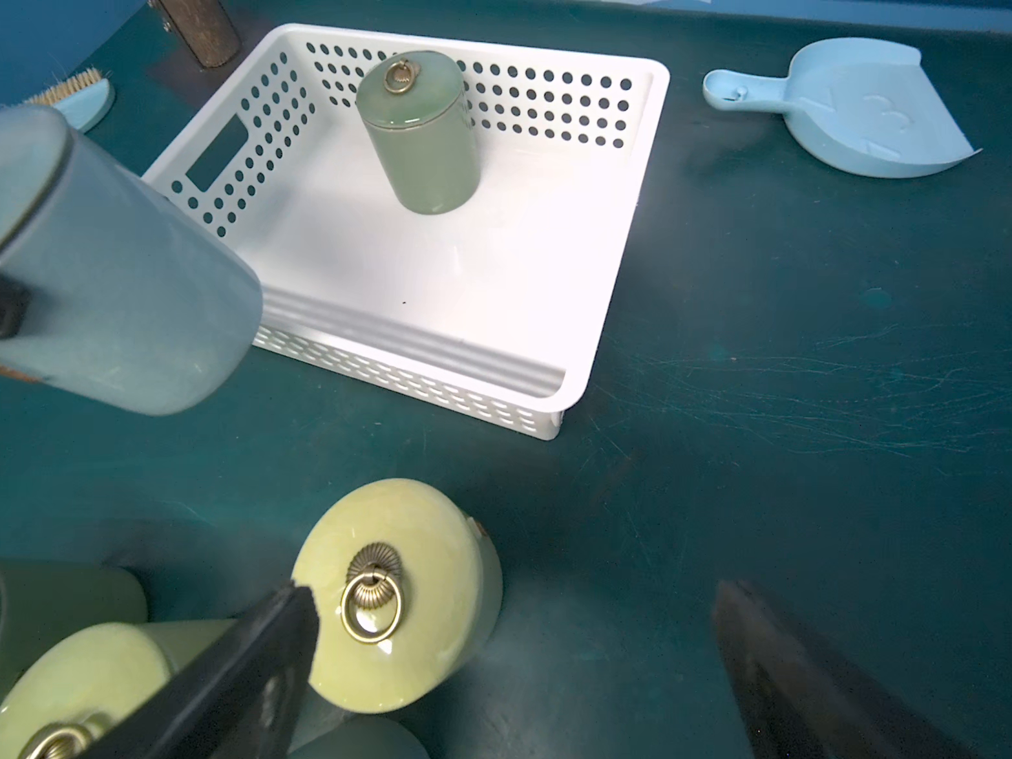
How wide is the green canister at <424, 141> where the fingers would close on it? Roughly is fine. Tell me briefly.
About 7 cm.
So which is further, the green canister at <424, 141> or the basket at <424, 383>? Tell me briefly.
It would be the green canister.
Measure how far the green canister at <424, 141> and the yellow canister at <398, 590> are from each other. Roughly is fine. Tell me briefly.
approx 28 cm
